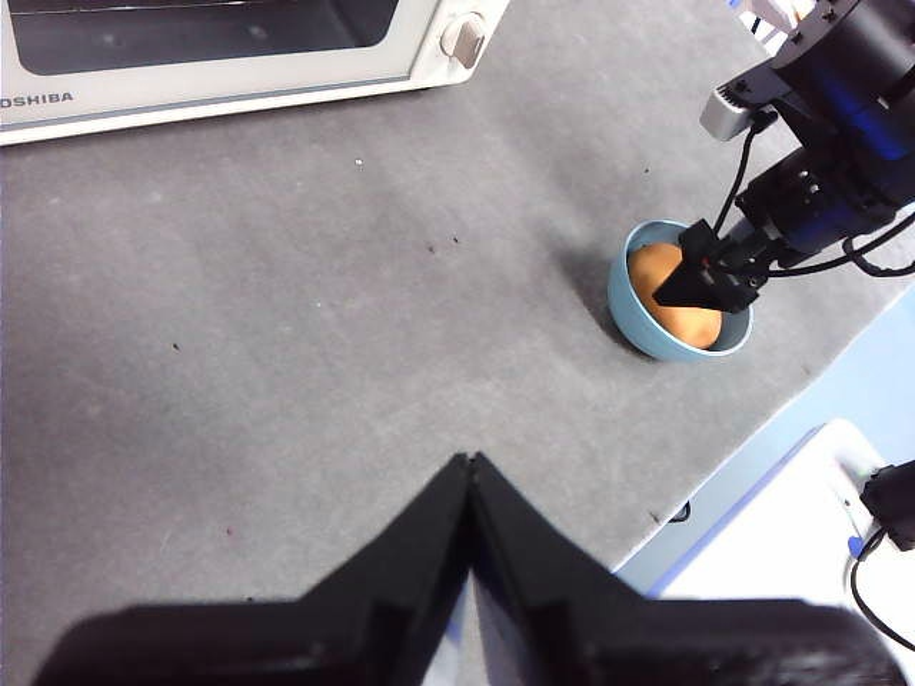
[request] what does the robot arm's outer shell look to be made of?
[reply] It looks like black plastic.
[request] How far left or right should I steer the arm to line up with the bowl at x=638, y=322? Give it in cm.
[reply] Right 12.3 cm.
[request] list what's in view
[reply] toaster oven, bowl, orange-brown object, robot arm, gripper, grey tabletop
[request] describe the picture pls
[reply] A black robot arm reaches into a blue bowl holding a rounded orange-brown object on a grey table, with part of a Toshiba oven at the top left and the camera's own gripper blurred at the bottom.
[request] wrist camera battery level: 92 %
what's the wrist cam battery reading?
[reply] The wrist camera battery is at 92 %.
